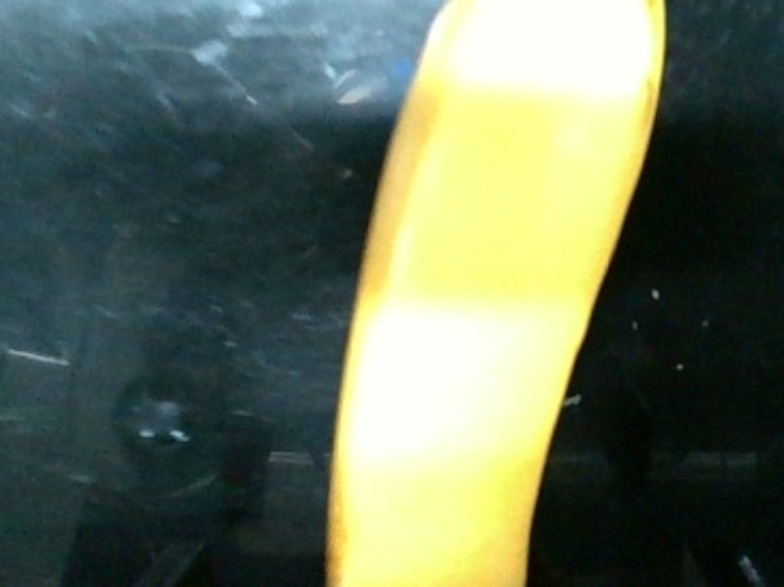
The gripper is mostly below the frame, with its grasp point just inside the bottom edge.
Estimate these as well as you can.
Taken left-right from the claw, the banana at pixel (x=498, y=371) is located one centimetre to the right.
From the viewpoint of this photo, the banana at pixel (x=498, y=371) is twelve centimetres away.
